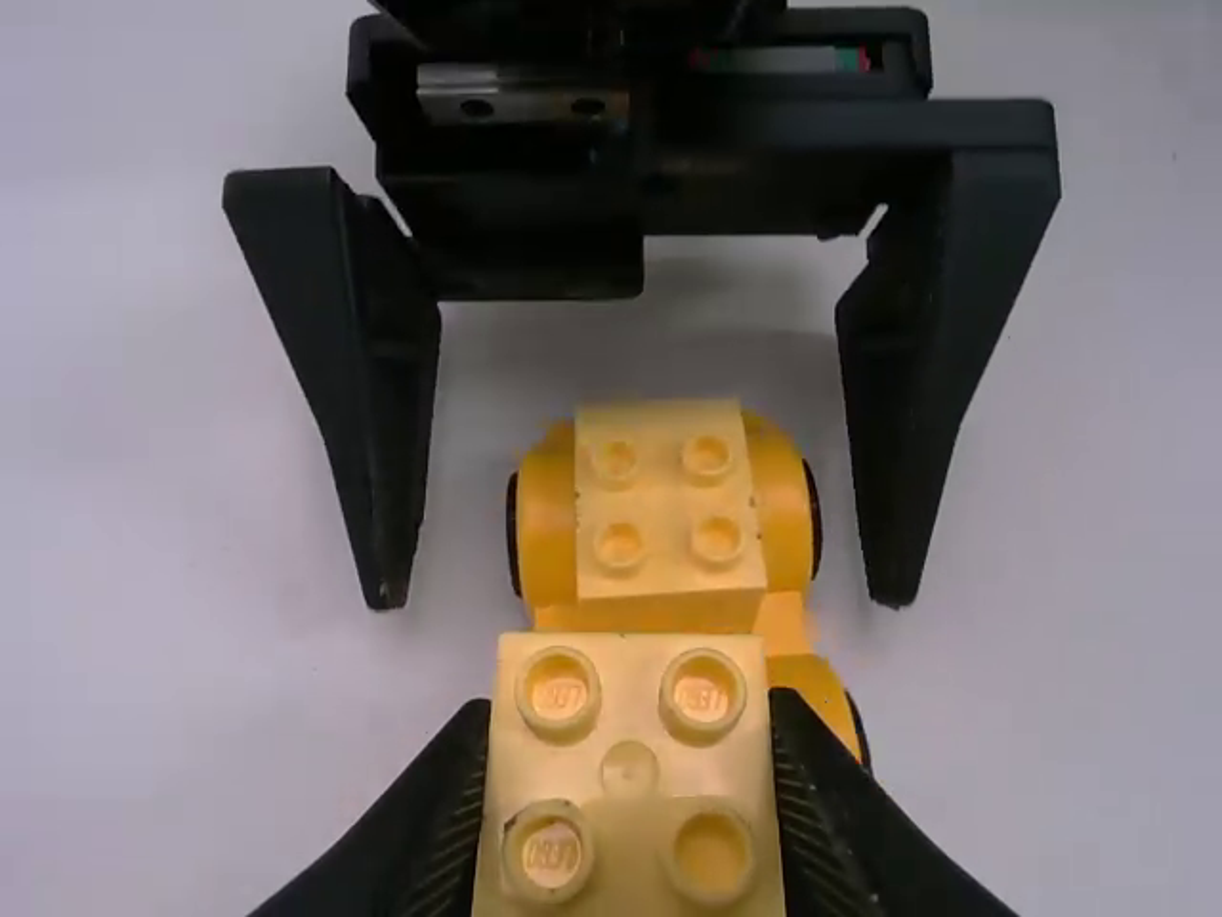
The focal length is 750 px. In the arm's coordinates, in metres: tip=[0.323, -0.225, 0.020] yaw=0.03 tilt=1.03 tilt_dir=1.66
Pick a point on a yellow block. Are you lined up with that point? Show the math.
Yellow block: at (671, 499)
Going straight down, the gripper lands at: (631, 736)
Offset right in the image ≈ 0.005 m
Offset up in the image ≈ 0.043 m
Image right, in the arm's axes = (cos(yaw), sin(yaw)) = (cos(0.03), sin(0.03)) = (1.000, 0.030)
Image up, in the arm's axes = (-sin(yaw), cos(yaw)) = (-0.030, 1.000)
Move = offset right * image right + offset up * image up = 0.005 * (1.000, 0.030) + 0.043 * (-0.030, 1.000) = (0.004, 0.043) m
Goal = tip + move = (0.323, -0.225) + (0.004, 0.043) = (0.327, -0.182) m
Distance to move = sqrt(0.004^2 + 0.043^2) = 0.043 m
Lined up (within 0.02 m)? 0.043 >= 0.02, so no
